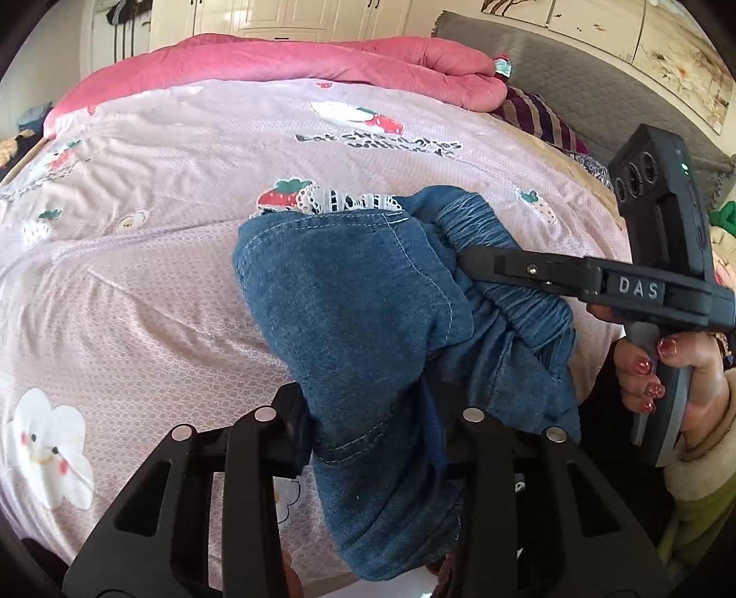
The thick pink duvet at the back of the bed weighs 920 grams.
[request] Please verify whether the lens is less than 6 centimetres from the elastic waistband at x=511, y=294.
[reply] No
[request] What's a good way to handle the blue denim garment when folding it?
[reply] Hold it by its edges, smooth out the creases and fold it over gently on a flat surface.
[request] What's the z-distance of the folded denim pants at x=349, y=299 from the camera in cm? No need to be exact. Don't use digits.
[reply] Eleven centimetres
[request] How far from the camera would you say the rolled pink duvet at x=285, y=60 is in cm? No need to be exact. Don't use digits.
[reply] Forty-nine centimetres
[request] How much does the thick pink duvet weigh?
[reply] The thick pink duvet weighs 920 grams.
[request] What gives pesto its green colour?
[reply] Fresh basil leaves
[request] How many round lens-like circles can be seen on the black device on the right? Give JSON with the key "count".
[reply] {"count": 3}
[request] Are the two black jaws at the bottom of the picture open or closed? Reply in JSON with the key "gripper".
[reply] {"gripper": "open"}
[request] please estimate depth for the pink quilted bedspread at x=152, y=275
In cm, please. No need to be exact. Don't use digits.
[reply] Fifteen centimetres
